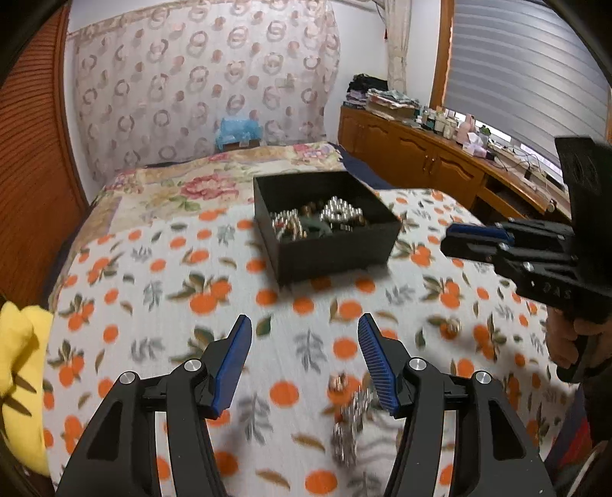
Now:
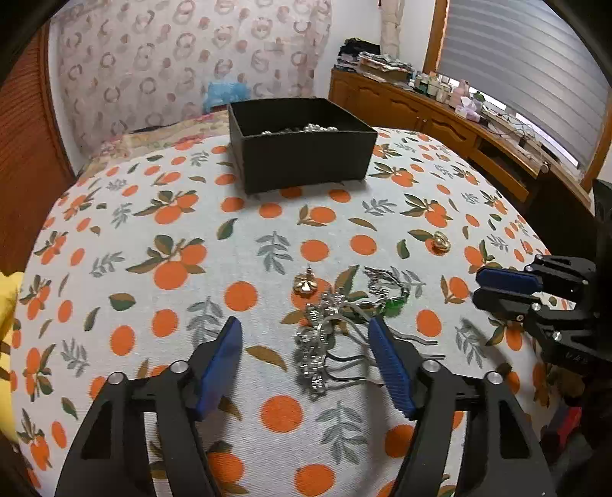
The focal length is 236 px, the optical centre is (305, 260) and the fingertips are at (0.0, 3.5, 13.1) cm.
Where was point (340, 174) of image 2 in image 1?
[365, 261]
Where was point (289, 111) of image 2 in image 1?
[313, 185]
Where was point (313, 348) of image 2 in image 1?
[345, 433]
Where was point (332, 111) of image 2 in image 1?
[354, 186]
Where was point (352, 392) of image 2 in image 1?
[375, 465]
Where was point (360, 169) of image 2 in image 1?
[383, 256]
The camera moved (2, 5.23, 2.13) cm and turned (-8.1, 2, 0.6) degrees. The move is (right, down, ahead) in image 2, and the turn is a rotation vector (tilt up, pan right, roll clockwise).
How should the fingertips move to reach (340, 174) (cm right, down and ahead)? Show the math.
Same point in image 1: (365, 261)
Lens distortion: too large to triangulate
Estimated depth ≈ 22.1 cm
Right of the camera ≈ 3.5 cm
Down from the camera ≈ -8.4 cm
Offset = (right, down, depth) - fingertips = (3.5, -8.4, 22.1) - (0.0, 3.5, 13.1) = (3.5, -11.9, 9.0) cm
Between the fingers? no
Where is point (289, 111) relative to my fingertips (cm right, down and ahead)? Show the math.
Same point in image 1: (313, 185)
Lens distortion: too large to triangulate
Estimated depth ≈ 25.7 cm
Right of the camera ≈ -2.1 cm
Down from the camera ≈ -19.0 cm
Offset = (right, down, depth) - fingertips = (-2.1, -19.0, 25.7) - (0.0, 3.5, 13.1) = (-2.1, -22.5, 12.6) cm
Between the fingers? no
